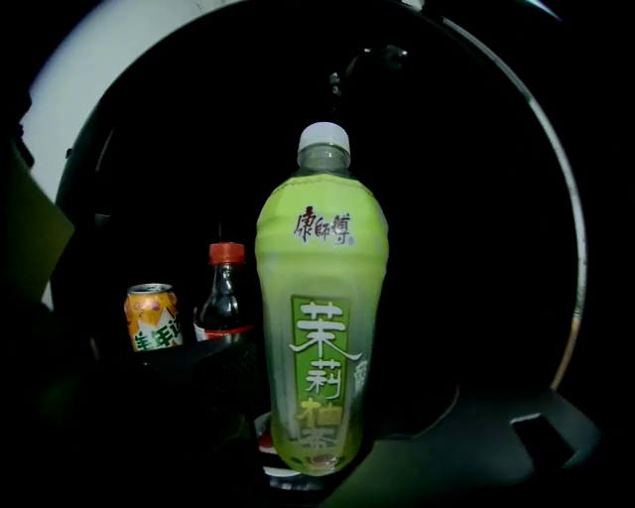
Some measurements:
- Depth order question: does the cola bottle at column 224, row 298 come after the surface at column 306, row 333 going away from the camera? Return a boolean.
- True
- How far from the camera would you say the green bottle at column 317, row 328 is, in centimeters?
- About 6.1 cm
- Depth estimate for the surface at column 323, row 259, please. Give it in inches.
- About 2.5 in
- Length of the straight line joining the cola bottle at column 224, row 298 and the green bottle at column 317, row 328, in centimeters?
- About 7.8 cm
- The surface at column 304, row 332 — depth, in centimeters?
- About 6.1 cm
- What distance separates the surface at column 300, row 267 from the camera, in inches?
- About 2.5 in
